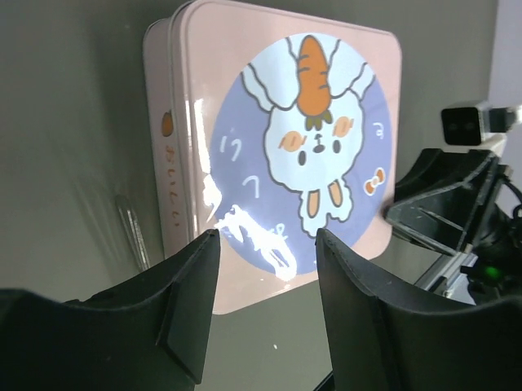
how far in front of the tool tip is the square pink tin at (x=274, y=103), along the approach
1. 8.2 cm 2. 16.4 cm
1.

